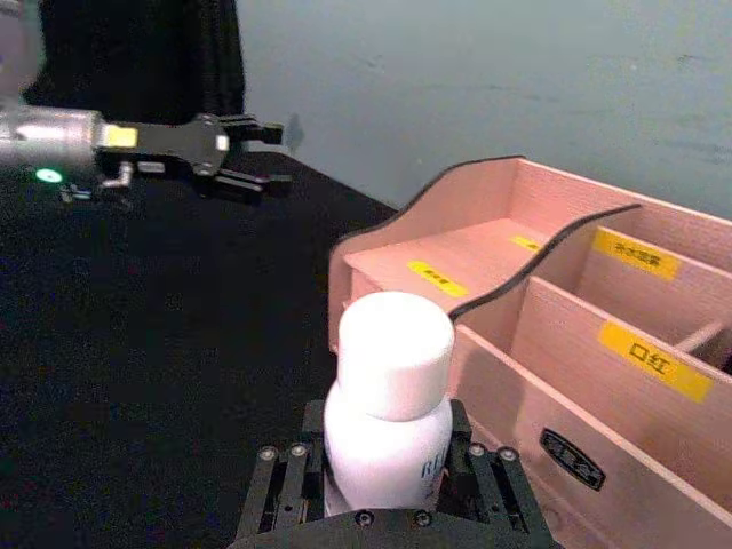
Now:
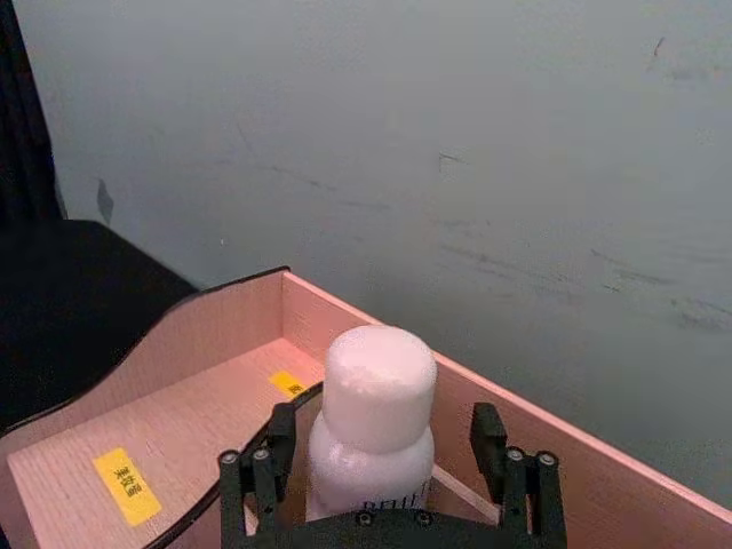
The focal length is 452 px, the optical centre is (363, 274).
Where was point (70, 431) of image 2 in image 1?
[379, 249]
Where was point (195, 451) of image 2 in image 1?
[475, 269]
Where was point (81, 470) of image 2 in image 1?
[400, 268]
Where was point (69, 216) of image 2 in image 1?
[251, 150]
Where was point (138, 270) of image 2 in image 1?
[331, 188]
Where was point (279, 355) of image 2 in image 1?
[510, 227]
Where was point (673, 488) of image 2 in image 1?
out of view
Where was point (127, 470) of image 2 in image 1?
[432, 271]
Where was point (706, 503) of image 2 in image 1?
out of view
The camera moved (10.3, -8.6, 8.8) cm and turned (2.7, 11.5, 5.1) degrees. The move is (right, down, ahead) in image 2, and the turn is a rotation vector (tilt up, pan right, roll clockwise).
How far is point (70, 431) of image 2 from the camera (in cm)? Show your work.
Same point in image 1: (379, 249)
Lens distortion: small
With the camera's turn undone = (379, 249) rotated by (-2.7, -11.5, -5.1) degrees = (286, 273)
Disparity in x = 286 - 70 = 216 px
Pixels from centre = 286 - 363 = -77 px
Depth = (focal length × move right - pixels from centre × move ahead) / disparity = (452 × 10.3 - (-77) × 8.8) / 216 = (4655.6 - (-677.6)) / 216 = 5333.2 / 216 = 24.7 cm
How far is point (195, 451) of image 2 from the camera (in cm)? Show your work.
Same point in image 1: (475, 269)
Lens distortion: small
With the camera's turn undone = (475, 269) rotated by (-2.7, -11.5, -5.1) degrees = (382, 285)
Disparity in x = 382 - 195 = 187 px
Pixels from centre = 382 - 363 = 19 px
Depth = (focal length × move right - pixels from centre × move ahead) / disparity = (452 × 10.3 - 19 × 8.8) / 187 = (4655.6 - 167.2) / 187 = 4488.4 / 187 = 24.0 cm
